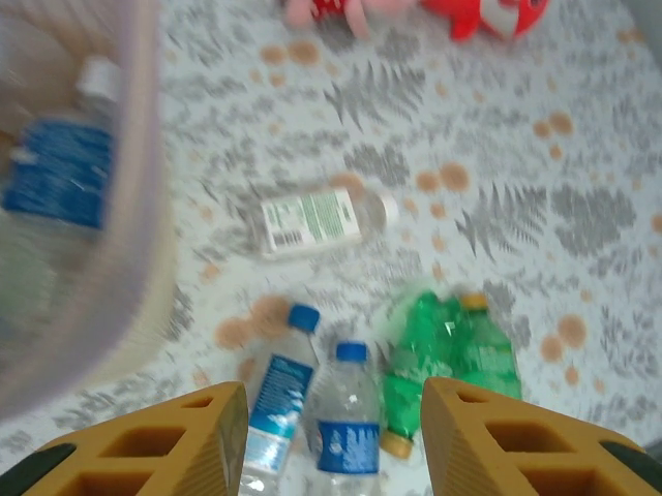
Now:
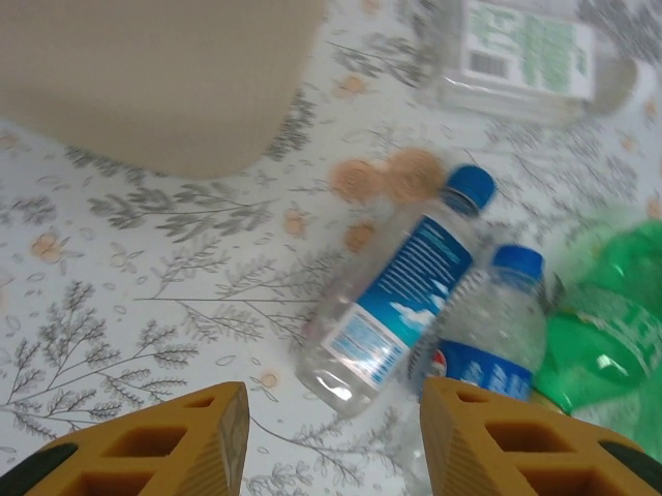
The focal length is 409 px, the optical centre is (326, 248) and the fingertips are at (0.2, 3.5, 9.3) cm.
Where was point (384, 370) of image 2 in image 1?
[277, 459]
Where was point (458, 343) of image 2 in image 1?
[324, 420]
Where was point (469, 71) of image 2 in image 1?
[275, 247]
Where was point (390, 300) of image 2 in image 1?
[266, 414]
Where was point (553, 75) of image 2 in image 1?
[331, 228]
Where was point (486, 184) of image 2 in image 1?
[312, 314]
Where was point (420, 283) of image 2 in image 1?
[282, 397]
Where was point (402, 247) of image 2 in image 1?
[265, 378]
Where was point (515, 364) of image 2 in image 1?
[359, 423]
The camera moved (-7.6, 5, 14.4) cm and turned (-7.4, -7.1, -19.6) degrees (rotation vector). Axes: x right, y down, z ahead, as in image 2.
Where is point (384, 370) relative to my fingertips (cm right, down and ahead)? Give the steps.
Match in image 1: (277, 459)
Lens distortion: small
Corrected for the turn = (277, 459) rotated by (7.4, 7.1, 19.6) degrees = (274, 376)
Disparity in x = 274 - 384 = -110 px
Pixels from centre = 274 - 326 = -52 px
Depth = (focal length × move right - pixels from centre × move ahead) / disparity = (409 × (-7.6) - (-52) × 14.4) / (-110) = (-3108.4 - (-748.8)) / (-110) = -2359.6 / (-110) = 21.5 cm
Right of the camera = (x - centre x) × depth / focal length = (384 - 326) × 21.5 / 409 = 3.0 cm
Down from the camera = (y - centre y) × depth / focal length = (370 - 248) × 21.5 / 409 = 6.4 cm
From the fingertips = (right, down, depth) - fingertips = (3.0, 6.4, 21.5) - (0.2, 3.5, 9.3) = (2.8, 2.9, 12.2) cm
Between the fingers? no
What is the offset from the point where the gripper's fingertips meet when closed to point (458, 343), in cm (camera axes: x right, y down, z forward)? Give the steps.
Match in image 1: (324, 420)
Lens distortion: small
Corrected for the turn = (324, 420) rotated by (7.4, 7.1, 19.6) degrees = (326, 360)
Disparity in x = 326 - 458 = -132 px
Pixels from centre = 326 - 326 = 0 px
Depth = (focal length × move right - pixels from centre × move ahead) / disparity = (409 × (-7.6) - 0 × 14.4) / (-132) = (-3108.4 - 0) / (-132) = -3108.4 / (-132) = 23.5 cm
Right of the camera = (x - centre x) × depth / focal length = (458 - 326) × 23.5 / 409 = 7.6 cm
Down from the camera = (y - centre y) × depth / focal length = (343 - 248) × 23.5 / 409 = 5.5 cm
From the fingertips = (right, down, depth) - fingertips = (7.6, 5.5, 23.5) - (0.2, 3.5, 9.3) = (7.4, 2.0, 14.2) cm
Between the fingers? no
